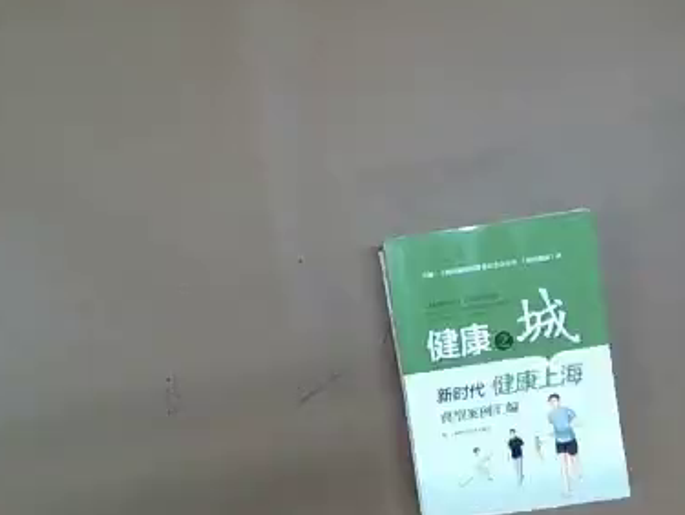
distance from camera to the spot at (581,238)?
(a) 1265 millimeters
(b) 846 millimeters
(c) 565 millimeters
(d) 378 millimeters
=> (c) 565 millimeters
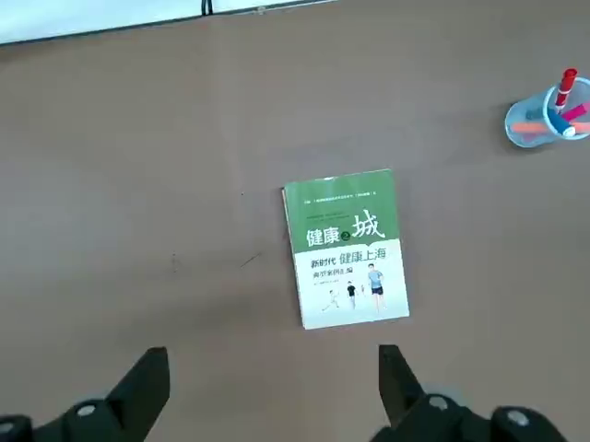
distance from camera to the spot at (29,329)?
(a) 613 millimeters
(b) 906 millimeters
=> (a) 613 millimeters
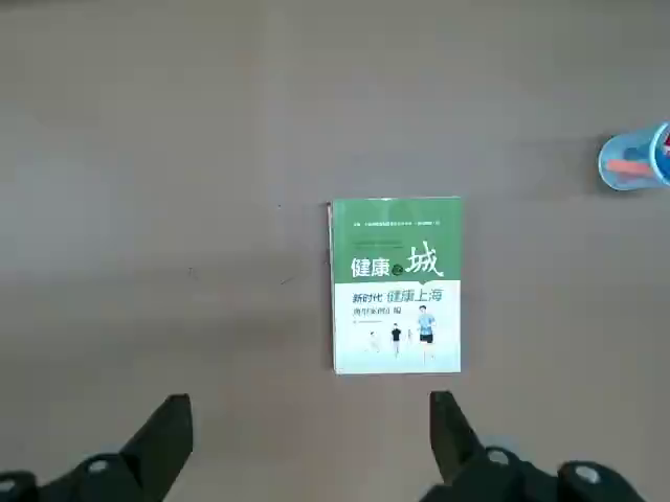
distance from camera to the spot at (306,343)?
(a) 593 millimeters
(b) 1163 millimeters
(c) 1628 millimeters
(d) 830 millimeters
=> (a) 593 millimeters
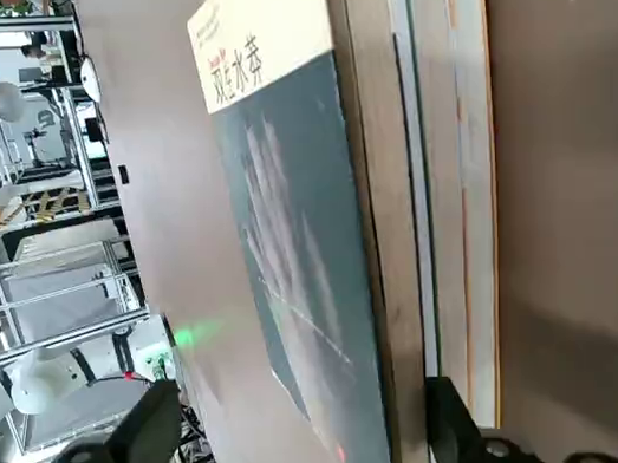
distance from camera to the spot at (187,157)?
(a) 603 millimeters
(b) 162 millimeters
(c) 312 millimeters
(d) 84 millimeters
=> (a) 603 millimeters
